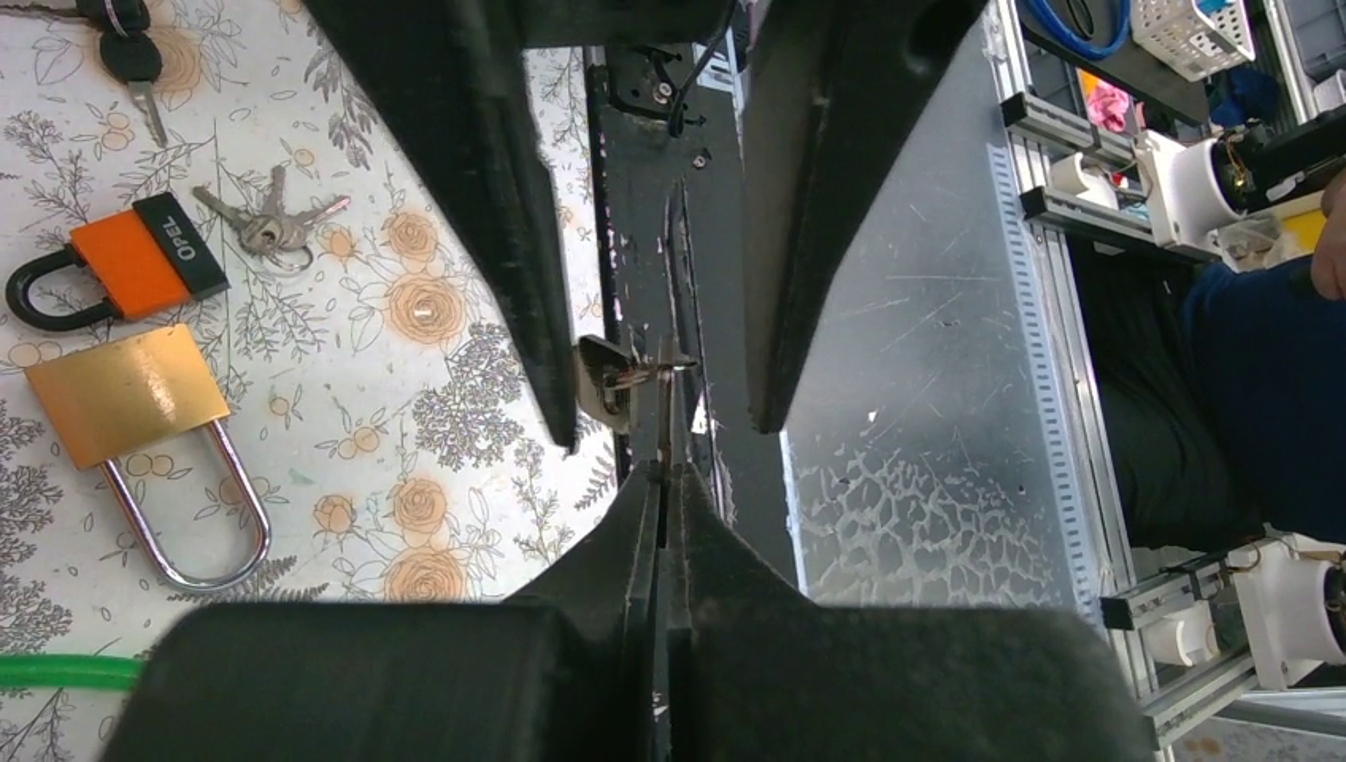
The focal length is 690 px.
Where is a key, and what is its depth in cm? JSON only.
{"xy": [132, 62], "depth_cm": 31.5}
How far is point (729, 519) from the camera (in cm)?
44.4
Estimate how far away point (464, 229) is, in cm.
9.7
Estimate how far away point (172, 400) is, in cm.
28.8
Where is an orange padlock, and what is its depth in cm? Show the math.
Pixel: (142, 250)
Edges: (94, 222), (127, 320)
Size in pixels = sqrt((127 - 94)^2 + (320 - 222)^2) = 103 px
True size ≈ 4.3 cm
Depth = focal length * true size / size in pixels = 690 * 4.3 / 103 = 28.8 cm
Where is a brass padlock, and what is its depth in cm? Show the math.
Pixel: (127, 392)
Edges: (103, 345), (229, 586)
Size in pixels = sqrt((229 - 103)^2 + (586 - 345)^2) = 272 px
True size ≈ 11.4 cm
Depth = focal length * true size / size in pixels = 690 * 11.4 / 272 = 28.9 cm
